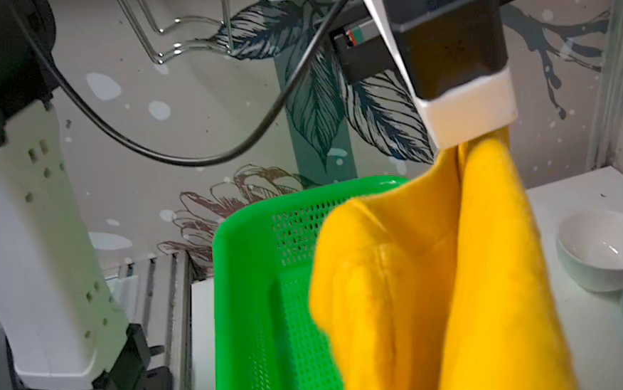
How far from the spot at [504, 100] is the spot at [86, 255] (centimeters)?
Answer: around 32.5 centimeters
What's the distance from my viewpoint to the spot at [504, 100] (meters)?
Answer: around 0.145 meters
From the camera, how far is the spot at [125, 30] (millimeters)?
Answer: around 644 millimeters
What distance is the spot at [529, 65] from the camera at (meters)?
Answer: around 0.709 meters
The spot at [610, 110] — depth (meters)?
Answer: around 0.738 meters
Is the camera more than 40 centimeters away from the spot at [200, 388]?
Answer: yes
